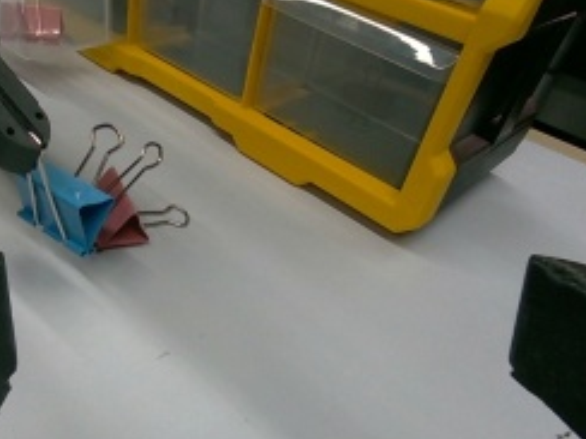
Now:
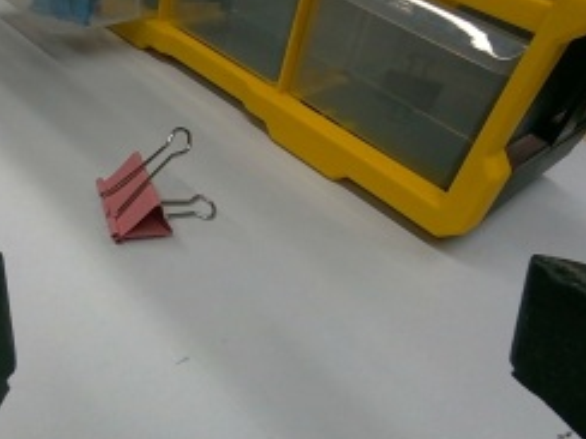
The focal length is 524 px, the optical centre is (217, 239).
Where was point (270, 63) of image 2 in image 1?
[234, 80]
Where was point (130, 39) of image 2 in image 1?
[102, 63]
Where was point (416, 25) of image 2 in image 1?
[362, 40]
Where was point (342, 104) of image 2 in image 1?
[302, 115]
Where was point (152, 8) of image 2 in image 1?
[121, 33]
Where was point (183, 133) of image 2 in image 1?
[155, 147]
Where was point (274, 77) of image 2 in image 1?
[239, 93]
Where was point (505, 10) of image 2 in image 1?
[438, 25]
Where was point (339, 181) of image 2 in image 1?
[304, 186]
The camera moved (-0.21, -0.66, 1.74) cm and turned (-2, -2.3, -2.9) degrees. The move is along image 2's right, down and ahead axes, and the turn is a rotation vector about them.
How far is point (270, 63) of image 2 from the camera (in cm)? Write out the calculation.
Match in image 1: (234, 80)
Lens distortion: small
With the camera's turn undone = (234, 80) rotated by (2, 2.3, 2.9) degrees = (264, 61)
Shift in x = 264 - 270 = -6 px, too small to triangulate
Depth by eye: about 32.0 cm
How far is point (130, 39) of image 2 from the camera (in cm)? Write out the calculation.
Match in image 1: (102, 63)
Lens distortion: small
With the camera's turn undone = (102, 63) rotated by (2, 2.3, 2.9) degrees = (132, 39)
Shift in x = 132 - 130 = 2 px, too small to triangulate
Depth by eye: about 39.3 cm
